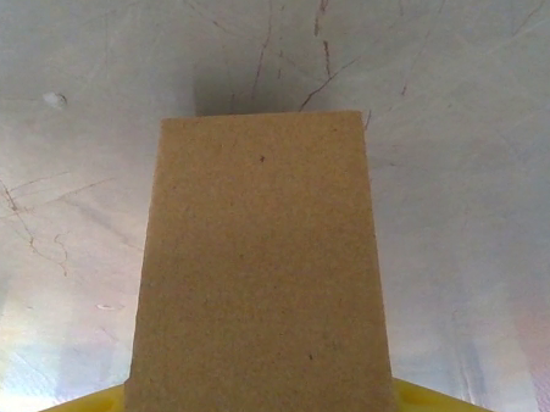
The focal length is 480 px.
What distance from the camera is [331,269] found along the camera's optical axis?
78 millimetres

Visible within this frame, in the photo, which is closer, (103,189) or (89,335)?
(103,189)

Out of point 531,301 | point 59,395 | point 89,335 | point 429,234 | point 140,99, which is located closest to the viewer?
point 140,99

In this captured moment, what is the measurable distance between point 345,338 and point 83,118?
0.079 m

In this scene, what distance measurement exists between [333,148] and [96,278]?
0.449ft

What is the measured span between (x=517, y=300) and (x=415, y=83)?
16.3 centimetres

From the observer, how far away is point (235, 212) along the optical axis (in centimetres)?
8.3

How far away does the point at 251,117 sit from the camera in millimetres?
93

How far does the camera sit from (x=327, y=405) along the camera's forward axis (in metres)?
0.069

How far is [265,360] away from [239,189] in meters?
0.030

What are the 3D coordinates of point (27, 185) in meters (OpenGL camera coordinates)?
(-0.071, 0.006, -0.133)

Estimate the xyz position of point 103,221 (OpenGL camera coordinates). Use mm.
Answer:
(-55, -5, -152)

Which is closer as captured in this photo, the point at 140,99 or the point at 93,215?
the point at 140,99

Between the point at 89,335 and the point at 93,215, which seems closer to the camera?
the point at 93,215

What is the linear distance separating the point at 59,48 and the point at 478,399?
19.15 inches

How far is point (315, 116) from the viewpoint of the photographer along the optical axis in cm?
9.3

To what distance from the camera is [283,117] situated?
93mm

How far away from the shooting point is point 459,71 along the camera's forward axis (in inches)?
4.09

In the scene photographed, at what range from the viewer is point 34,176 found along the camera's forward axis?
0.129 metres

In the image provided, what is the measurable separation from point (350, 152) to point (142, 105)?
0.164 ft

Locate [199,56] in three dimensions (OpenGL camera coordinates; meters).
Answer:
(-0.015, 0.030, -0.097)

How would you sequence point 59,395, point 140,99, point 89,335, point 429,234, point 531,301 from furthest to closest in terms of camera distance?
point 59,395 > point 89,335 > point 531,301 > point 429,234 > point 140,99

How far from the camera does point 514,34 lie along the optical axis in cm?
9.7
